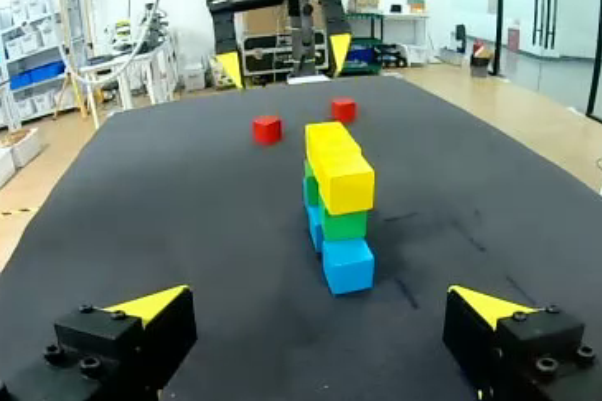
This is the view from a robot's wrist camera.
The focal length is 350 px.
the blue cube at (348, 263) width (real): 3.4 cm
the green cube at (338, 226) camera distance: 24.3 cm
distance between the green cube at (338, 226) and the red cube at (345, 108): 33.3 cm
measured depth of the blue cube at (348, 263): 23.0 cm
